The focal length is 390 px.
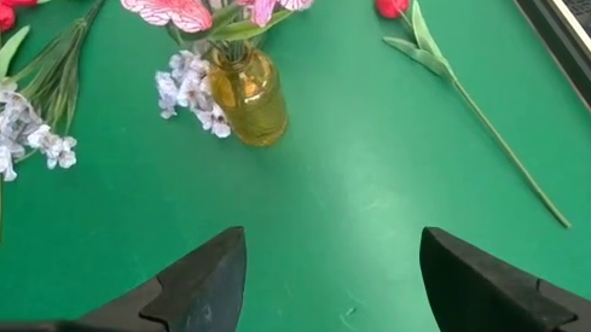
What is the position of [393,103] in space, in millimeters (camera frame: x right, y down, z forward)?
(108, -69, 432)

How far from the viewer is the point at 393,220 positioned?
38.7 centimetres

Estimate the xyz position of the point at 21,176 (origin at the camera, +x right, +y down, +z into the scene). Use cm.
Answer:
(-31.6, 1.3, 44.8)

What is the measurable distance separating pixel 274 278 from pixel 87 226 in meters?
0.213

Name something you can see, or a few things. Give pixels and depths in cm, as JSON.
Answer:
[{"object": "yellow vase", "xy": [247, 99], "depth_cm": 34.9}]

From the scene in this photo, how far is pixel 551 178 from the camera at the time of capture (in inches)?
15.12

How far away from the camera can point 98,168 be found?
0.442 meters

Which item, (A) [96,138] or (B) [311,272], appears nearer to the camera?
(B) [311,272]

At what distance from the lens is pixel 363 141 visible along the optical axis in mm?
420

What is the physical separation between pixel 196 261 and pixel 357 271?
1.030 ft

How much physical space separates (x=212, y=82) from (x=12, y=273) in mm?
300

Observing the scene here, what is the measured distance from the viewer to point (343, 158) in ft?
1.363

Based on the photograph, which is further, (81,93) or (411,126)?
(81,93)

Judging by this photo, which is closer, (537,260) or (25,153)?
(537,260)

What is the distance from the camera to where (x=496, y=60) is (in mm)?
436

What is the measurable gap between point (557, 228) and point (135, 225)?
0.424 m

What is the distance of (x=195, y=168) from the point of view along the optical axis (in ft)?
1.410

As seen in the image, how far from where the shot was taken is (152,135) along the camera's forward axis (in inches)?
17.70
